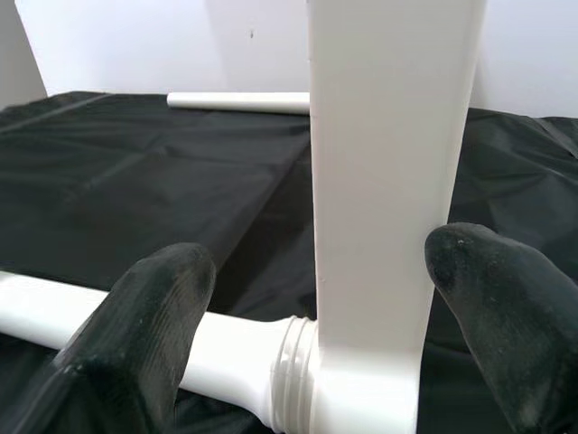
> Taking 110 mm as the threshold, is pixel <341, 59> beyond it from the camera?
no
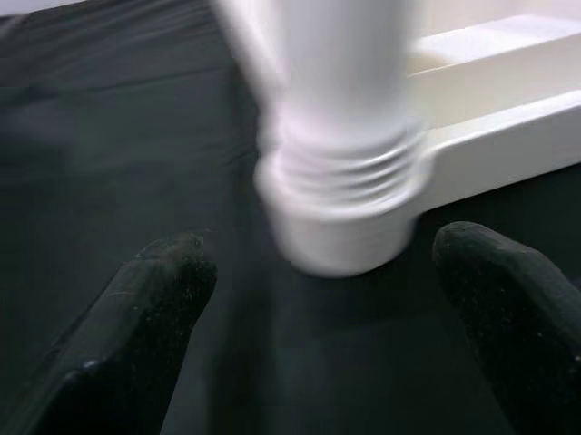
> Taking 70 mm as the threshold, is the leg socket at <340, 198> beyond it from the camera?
yes
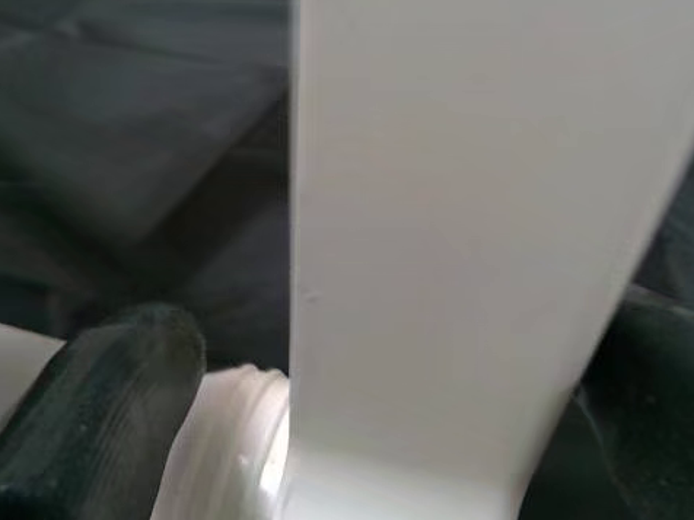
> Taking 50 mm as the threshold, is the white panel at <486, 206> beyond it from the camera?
yes
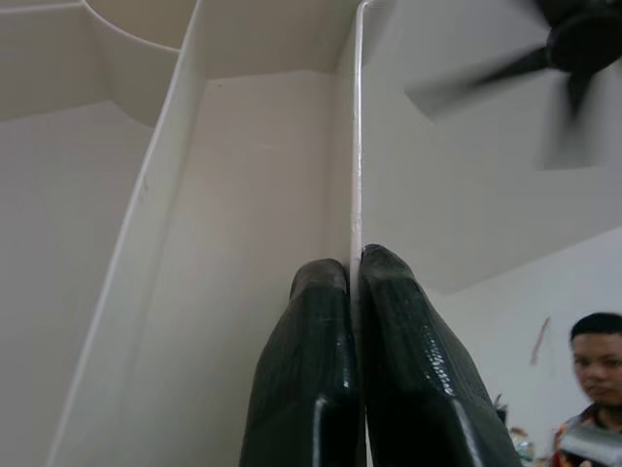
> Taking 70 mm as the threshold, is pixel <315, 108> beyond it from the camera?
yes
